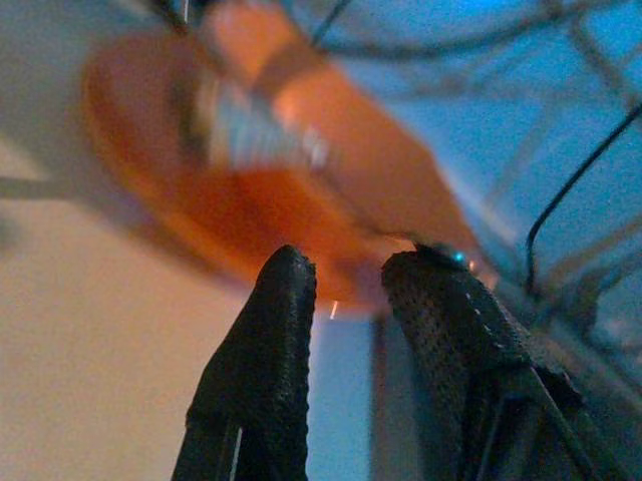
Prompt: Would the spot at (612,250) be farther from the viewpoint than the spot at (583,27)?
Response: yes

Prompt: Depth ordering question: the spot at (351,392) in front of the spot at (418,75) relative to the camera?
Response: yes

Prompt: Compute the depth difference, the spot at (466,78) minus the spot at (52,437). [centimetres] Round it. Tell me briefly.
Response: The front-to-back separation from the spot at (52,437) back to the spot at (466,78) is 27 cm.

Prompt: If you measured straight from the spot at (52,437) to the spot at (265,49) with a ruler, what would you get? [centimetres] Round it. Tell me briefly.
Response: Measured point to point, the spot at (52,437) and the spot at (265,49) are 20 cm apart.

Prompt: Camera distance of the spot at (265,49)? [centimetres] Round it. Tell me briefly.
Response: The spot at (265,49) sits 22 cm from the camera.

